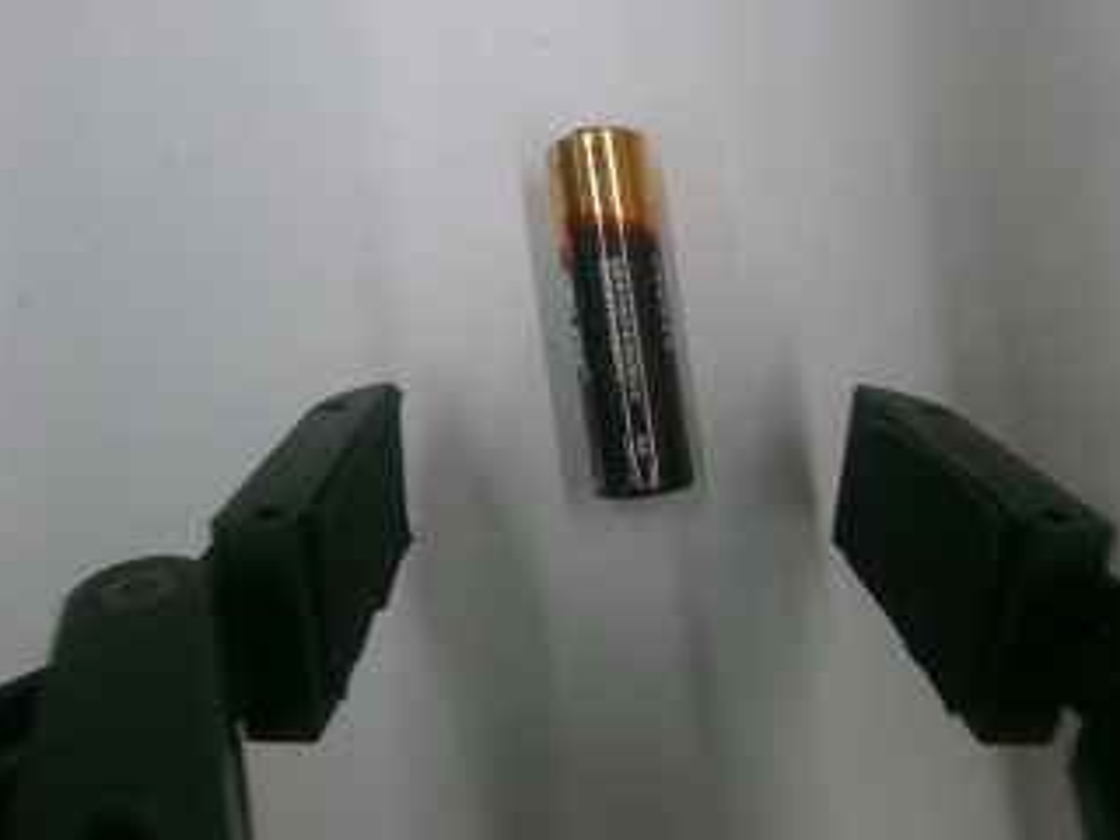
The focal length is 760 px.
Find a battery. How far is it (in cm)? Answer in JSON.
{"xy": [621, 313], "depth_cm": 10.2}
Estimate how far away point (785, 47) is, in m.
0.114
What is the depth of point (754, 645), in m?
0.116
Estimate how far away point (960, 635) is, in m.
0.071
